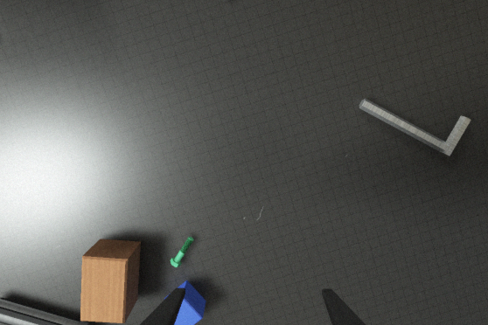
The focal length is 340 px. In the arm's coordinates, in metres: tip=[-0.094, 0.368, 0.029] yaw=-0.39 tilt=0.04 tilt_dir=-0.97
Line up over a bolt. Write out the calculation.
Bolt: at (182, 252)
Going straight down, the gripper lands at: (249, 216)
Gap right in the picture ≈ -0.053 m
Gap up in the picture ≈ -0.027 m
Picture right, in the arm's axes = (cos(yaw), sin(yaw)) = (cos(-0.39), sin(-0.39)) = (0.925, -0.380)
Picture up, in the arm's axes = (-sin(yaw), cos(yaw)) = (0.380, 0.925)
Move = gap right * picture right + gap up * picture up = -0.053 * (0.925, -0.380) + (-0.027) * (0.380, 0.925) = (-0.059, -0.005) m
Goal = tip + move = (-0.094, 0.368) + (-0.059, -0.005) = (-0.153, 0.363) m
Length of the move = sqrt((-0.059)^2 + (-0.005)^2) = 0.059 m
Lined up already (within 0.02 m)? 0.059 >= 0.02, so no
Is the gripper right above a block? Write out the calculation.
Block: at (109, 280)
Going straight down, the gripper lands at: (249, 216)
Gap right in the picture ≈ -0.099 m
Gap up in the picture ≈ -0.035 m
Picture right, in the arm's axes = (cos(yaw), sin(yaw)) = (cos(-0.39), sin(-0.39)) = (0.925, -0.380)
Picture up, in the arm's axes = (-sin(yaw), cos(yaw)) = (0.380, 0.925)
Move = gap right * picture right + gap up * picture up = -0.099 * (0.925, -0.380) + (-0.035) * (0.380, 0.925) = (-0.105, 0.005) m
Goal = tip + move = (-0.094, 0.368) + (-0.105, 0.005) = (-0.199, 0.373) m
Length of the move = sqrt((-0.105)^2 + 0.005^2) = 0.105 m
Lined up (within 0.02 m)? 0.105 >= 0.02, so no
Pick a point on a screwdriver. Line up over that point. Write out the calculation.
Screwdriver: at (45, 322)
Going straight down, the gripper lands at: (249, 216)
Gap right in the picture ≈ -0.156 m
Gap up in the picture ≈ -0.079 m
Picture right, in the arm's axes = (cos(yaw), sin(yaw)) = (cos(-0.39), sin(-0.39)) = (0.925, -0.380)
Picture up, in the arm's axes = (-sin(yaw), cos(yaw)) = (0.380, 0.925)
Move = gap right * picture right + gap up * picture up = -0.156 * (0.925, -0.380) + (-0.079) * (0.380, 0.925) = (-0.174, -0.014) m
Goal = tip + move = (-0.094, 0.368) + (-0.174, -0.014) = (-0.268, 0.354) m
Length of the move = sqrt((-0.174)^2 + (-0.014)^2) = 0.175 m
Lined up already (within 0.02 m)? 0.175 >= 0.02, so no
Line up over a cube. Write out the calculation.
Cube: at (190, 307)
Going straight down, the gripper lands at: (249, 216)
Gap right in the picture ≈ -0.045 m
Gap up in the picture ≈ -0.063 m
Picture right, in the arm's axes = (cos(yaw), sin(yaw)) = (cos(-0.39), sin(-0.39)) = (0.925, -0.380)
Picture up, in the arm's axes = (-sin(yaw), cos(yaw)) = (0.380, 0.925)
Move = gap right * picture right + gap up * picture up = -0.045 * (0.925, -0.380) + (-0.063) * (0.380, 0.925) = (-0.066, -0.041) m
Goal = tip + move = (-0.094, 0.368) + (-0.066, -0.041) = (-0.160, 0.327) m
Length of the move = sqrt((-0.066)^2 + (-0.041)^2) = 0.078 m
Lined up already (within 0.02 m)? 0.078 >= 0.02, so no
